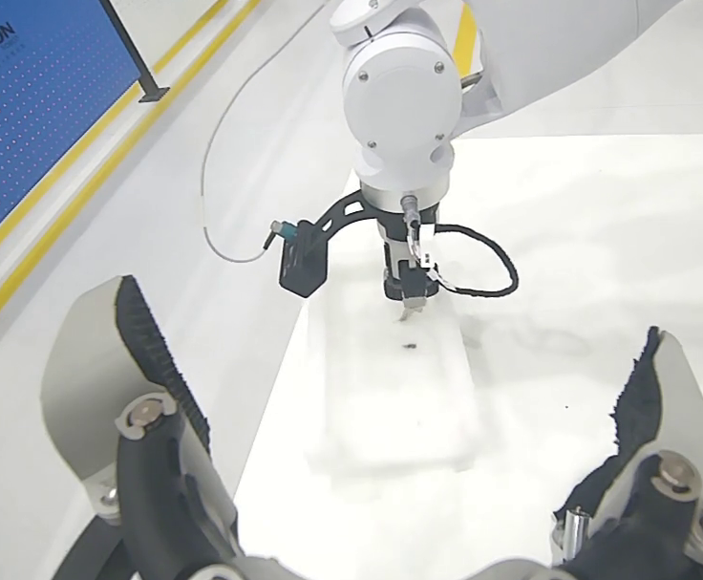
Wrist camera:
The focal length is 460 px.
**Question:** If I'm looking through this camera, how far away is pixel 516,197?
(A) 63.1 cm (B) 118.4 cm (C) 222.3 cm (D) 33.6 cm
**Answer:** A

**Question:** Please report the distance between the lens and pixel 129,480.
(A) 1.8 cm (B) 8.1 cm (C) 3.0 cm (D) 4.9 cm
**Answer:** B

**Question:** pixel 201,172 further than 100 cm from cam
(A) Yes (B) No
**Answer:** A

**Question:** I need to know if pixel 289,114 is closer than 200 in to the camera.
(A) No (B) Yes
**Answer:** B

